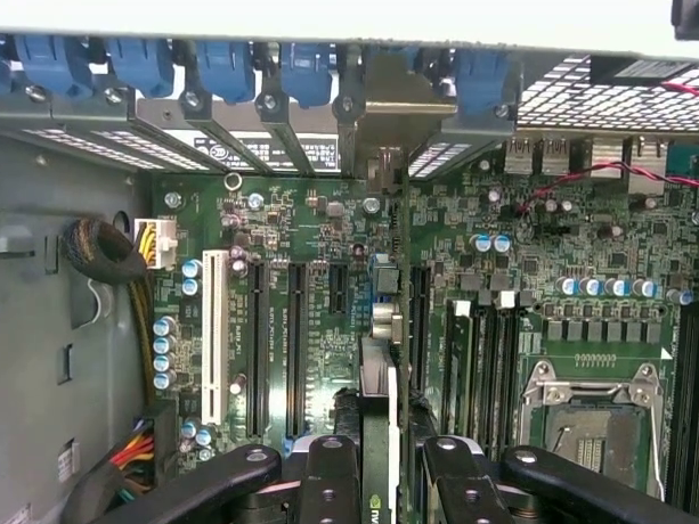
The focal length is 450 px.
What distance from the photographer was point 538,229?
22.8 centimetres

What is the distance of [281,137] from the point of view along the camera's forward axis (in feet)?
0.456

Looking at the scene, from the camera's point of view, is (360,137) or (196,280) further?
(196,280)

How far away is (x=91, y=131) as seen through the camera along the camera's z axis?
13.2 centimetres

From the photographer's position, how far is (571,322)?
226mm

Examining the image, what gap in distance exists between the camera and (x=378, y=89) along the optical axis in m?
0.117

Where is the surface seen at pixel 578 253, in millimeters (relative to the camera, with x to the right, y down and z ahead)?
(118, -4, 229)

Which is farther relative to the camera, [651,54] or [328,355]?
[328,355]

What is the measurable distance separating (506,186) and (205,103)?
0.159 m

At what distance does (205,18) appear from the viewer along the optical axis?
76 millimetres

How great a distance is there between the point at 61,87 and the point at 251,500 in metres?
0.105

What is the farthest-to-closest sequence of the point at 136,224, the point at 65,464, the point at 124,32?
the point at 136,224 → the point at 65,464 → the point at 124,32

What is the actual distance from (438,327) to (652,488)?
146 millimetres

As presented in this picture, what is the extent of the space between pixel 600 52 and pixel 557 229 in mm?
151

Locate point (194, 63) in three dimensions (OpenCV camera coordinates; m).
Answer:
(-0.039, -0.051, 0.114)

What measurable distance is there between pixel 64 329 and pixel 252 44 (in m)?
0.131

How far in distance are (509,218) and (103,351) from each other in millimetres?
202

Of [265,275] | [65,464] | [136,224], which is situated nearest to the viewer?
[65,464]

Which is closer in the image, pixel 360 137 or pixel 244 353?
pixel 360 137

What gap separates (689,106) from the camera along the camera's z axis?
6.09 inches

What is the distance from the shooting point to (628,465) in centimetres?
23.5

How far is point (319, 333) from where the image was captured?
23.1 centimetres

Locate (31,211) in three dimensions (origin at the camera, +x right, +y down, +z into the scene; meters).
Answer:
(-0.107, -0.017, 0.151)
